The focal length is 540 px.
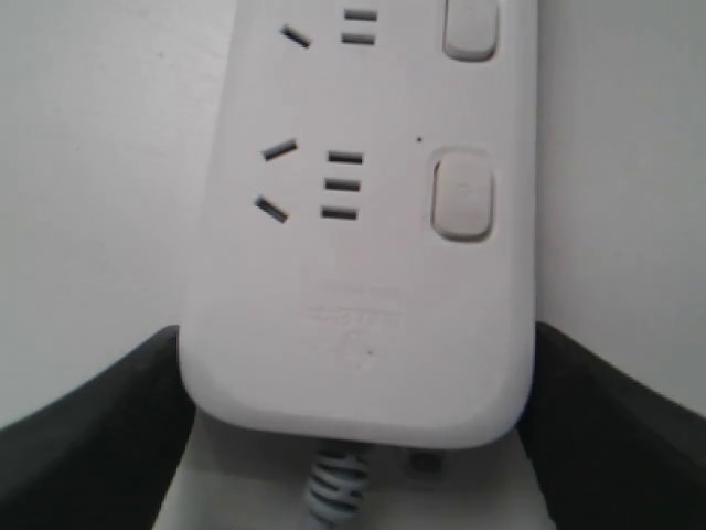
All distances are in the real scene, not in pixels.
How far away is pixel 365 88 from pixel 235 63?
32mm

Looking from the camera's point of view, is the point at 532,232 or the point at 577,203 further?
the point at 577,203

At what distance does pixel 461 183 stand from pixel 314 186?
0.031m

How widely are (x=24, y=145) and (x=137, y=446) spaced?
0.375ft

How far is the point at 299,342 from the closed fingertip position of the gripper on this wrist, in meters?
0.023

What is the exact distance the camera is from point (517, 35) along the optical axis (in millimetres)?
129

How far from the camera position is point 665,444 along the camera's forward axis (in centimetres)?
7.3

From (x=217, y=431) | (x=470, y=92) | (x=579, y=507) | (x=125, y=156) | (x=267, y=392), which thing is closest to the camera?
(x=579, y=507)

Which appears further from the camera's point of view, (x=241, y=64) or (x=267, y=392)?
(x=241, y=64)

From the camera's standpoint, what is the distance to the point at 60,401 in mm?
85

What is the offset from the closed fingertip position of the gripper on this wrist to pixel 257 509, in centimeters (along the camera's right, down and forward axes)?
(-2.3, 2.9, 0.4)

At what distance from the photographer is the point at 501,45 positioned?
12.7cm

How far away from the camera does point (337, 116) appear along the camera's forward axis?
0.120 m

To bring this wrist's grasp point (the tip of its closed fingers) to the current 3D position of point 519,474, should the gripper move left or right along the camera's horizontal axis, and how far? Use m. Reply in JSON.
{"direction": "right", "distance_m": 0.021}

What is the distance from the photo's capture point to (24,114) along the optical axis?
15.4cm

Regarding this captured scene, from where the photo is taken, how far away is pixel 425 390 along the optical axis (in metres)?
0.101

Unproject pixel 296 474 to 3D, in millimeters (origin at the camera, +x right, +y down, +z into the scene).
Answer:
(-13, 54, 126)

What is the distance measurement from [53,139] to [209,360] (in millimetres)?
89

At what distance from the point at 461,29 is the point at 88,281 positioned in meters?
0.111

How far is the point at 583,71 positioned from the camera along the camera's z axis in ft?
0.511

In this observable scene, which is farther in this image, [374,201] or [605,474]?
[374,201]

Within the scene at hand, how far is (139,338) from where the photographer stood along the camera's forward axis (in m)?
0.136

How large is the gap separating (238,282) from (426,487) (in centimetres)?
6.5

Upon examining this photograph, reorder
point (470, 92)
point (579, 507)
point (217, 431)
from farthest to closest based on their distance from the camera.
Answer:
1. point (470, 92)
2. point (217, 431)
3. point (579, 507)

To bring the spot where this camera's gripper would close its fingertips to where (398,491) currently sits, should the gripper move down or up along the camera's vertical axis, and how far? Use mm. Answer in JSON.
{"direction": "down", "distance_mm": 26}

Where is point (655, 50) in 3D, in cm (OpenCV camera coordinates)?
(8.7, -5.5, 15.7)

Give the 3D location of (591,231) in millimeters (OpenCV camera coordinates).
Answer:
(63, -2, 143)
